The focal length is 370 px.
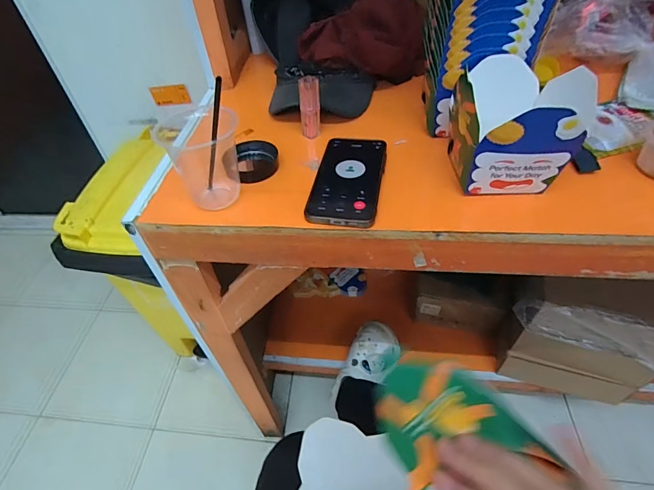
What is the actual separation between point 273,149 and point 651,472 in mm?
1310

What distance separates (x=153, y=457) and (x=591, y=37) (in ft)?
4.464

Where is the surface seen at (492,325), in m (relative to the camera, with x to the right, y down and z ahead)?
(0.419, 0.207, 0.977)

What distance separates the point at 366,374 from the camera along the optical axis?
91.2 centimetres

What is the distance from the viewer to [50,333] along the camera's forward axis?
4.263ft

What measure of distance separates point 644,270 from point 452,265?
195 millimetres

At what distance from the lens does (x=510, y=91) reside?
17.54 inches

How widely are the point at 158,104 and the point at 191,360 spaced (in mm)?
797

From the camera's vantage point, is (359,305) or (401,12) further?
(359,305)

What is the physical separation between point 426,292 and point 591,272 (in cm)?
60.8

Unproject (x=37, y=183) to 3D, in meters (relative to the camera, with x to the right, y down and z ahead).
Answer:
(-1.455, -0.308, 1.769)

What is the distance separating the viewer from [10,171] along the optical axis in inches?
65.07

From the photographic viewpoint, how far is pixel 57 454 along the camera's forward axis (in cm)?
105.9

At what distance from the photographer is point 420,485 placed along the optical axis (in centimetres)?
19.9

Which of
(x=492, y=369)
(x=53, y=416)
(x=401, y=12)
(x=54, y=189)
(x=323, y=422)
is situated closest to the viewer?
(x=323, y=422)

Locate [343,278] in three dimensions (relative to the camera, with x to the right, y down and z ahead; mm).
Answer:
(48, 103, 1143)

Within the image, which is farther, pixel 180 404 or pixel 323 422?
pixel 180 404

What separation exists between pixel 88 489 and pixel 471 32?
56.20 inches

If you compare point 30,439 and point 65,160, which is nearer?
point 30,439

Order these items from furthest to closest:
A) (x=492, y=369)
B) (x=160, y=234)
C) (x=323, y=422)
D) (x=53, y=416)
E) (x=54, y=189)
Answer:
(x=54, y=189)
(x=53, y=416)
(x=492, y=369)
(x=323, y=422)
(x=160, y=234)

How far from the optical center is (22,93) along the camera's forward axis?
5.355 feet

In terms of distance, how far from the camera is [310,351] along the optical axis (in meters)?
1.145

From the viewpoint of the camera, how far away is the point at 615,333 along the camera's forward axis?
0.716m
